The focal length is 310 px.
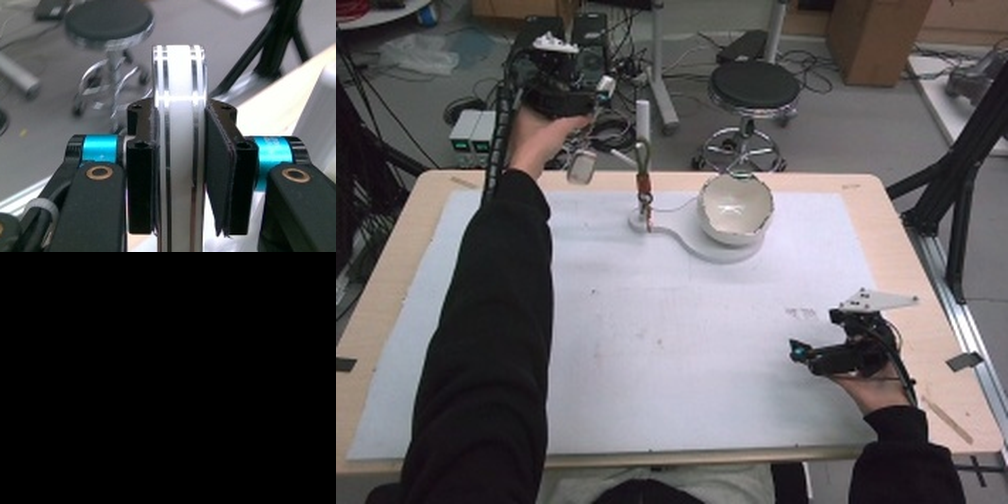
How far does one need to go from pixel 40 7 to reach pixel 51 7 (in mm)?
75

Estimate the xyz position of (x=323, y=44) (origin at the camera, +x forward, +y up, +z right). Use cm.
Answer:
(177.3, 46.4, 88.1)

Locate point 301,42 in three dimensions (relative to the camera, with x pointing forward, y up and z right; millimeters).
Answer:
(1367, 366, 582)

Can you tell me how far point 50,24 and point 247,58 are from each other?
1207mm

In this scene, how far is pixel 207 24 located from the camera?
1.875 m

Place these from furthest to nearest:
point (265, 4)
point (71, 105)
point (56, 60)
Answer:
1. point (265, 4)
2. point (56, 60)
3. point (71, 105)

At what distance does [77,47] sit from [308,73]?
1371 millimetres

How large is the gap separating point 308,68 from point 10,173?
3.387ft

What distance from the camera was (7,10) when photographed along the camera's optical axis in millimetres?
1934

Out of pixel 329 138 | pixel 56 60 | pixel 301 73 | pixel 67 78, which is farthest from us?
pixel 56 60

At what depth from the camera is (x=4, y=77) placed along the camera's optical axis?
1.469 meters

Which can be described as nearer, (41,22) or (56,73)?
(56,73)

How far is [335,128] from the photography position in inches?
4.71

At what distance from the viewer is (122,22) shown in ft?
3.359

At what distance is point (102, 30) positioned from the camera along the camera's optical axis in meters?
0.983

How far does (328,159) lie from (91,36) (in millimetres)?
944

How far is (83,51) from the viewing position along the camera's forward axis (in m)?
1.633

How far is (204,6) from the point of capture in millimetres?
2034

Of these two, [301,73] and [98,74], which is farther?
[98,74]

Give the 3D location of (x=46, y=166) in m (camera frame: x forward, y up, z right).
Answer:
(1.136, -0.151, -0.459)

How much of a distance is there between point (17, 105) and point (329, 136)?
1426 mm

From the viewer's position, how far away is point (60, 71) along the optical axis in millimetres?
1513

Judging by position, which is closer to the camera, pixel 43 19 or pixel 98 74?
pixel 98 74
